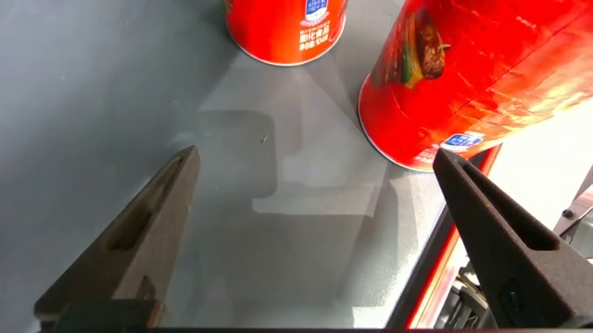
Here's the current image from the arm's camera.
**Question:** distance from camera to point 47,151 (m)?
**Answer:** 0.160 m

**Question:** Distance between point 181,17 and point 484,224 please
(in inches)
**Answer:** 7.3 in

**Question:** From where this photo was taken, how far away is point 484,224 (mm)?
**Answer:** 95 mm

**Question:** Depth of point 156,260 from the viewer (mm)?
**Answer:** 89 mm

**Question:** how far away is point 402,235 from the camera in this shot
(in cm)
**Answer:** 14.5 cm

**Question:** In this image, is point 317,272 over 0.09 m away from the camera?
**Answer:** yes

